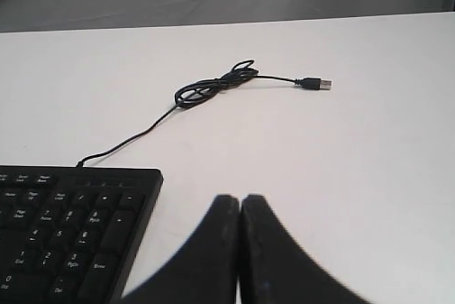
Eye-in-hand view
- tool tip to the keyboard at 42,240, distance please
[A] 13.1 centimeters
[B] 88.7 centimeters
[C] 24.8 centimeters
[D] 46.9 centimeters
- C
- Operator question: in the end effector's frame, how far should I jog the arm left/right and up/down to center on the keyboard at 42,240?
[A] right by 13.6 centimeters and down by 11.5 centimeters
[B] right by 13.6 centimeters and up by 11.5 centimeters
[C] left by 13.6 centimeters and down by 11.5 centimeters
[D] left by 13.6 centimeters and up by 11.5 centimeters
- C
